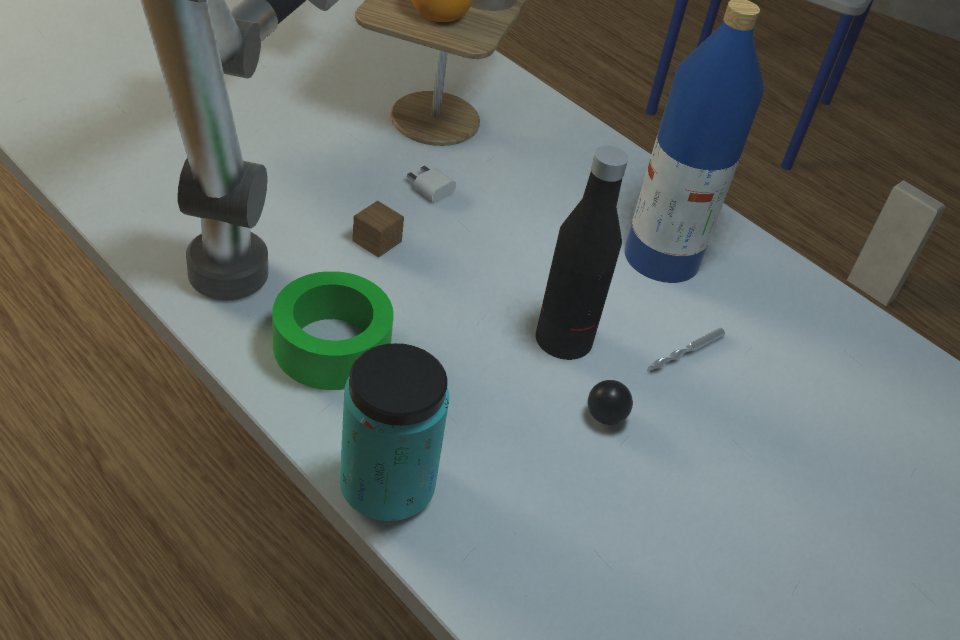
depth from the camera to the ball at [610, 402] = 97 cm
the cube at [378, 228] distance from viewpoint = 111 cm
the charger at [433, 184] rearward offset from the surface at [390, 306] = 19 cm
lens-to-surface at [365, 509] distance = 88 cm
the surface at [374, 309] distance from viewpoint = 101 cm
